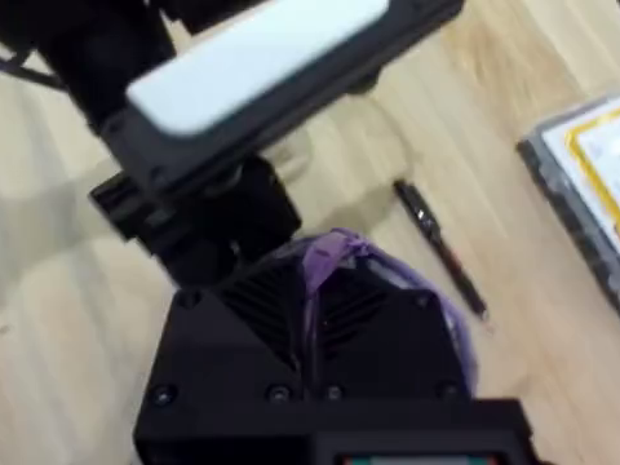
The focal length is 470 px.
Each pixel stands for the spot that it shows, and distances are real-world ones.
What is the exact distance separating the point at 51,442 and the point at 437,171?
0.375 meters

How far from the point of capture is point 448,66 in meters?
0.441

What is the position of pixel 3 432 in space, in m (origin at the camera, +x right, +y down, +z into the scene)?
(-0.229, 0.149, 0.350)

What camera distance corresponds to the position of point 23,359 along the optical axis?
363mm

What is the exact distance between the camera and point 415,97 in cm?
43.2

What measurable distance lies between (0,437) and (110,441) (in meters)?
0.082

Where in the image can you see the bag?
(322,264)

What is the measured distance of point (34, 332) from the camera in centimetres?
36.8

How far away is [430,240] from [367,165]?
84 mm

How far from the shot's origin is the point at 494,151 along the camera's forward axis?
42.1 cm

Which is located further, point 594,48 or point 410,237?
point 594,48

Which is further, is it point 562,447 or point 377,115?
point 377,115

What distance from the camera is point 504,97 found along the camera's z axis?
435 mm

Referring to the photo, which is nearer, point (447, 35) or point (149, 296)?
point (149, 296)

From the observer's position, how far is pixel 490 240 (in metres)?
0.401

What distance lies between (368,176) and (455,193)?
7.6 centimetres

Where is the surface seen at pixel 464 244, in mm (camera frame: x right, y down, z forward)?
(129, 10, 399)

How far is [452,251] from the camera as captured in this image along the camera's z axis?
0.392 m
